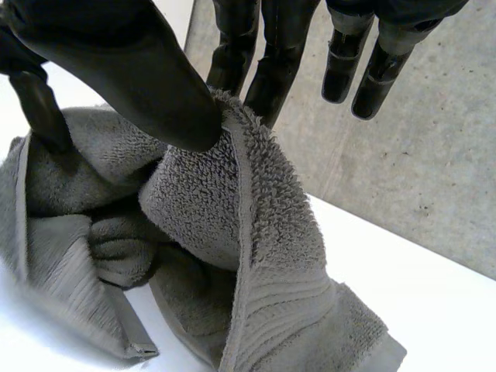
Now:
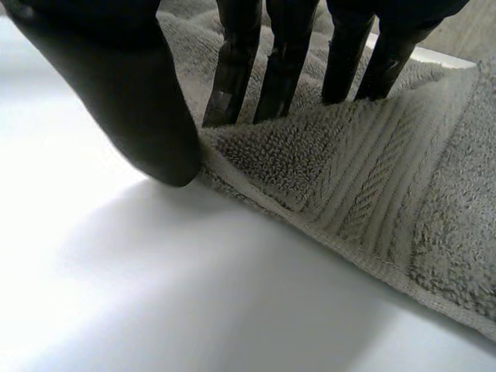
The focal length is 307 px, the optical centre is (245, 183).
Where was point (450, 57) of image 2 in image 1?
[318, 200]
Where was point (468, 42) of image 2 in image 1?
[328, 190]
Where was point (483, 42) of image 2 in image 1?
[337, 191]
